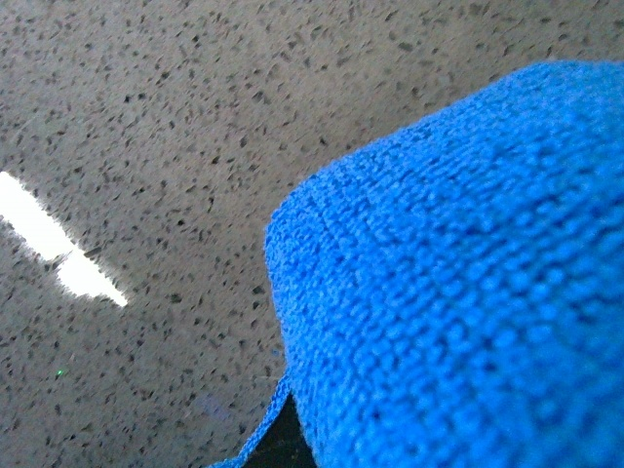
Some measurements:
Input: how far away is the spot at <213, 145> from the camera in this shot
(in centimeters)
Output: Depth: 12.0 cm.
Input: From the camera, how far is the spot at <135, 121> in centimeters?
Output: 12.5 cm from the camera.
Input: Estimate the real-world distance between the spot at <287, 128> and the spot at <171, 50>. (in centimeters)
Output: Around 4.7 cm, point to point.
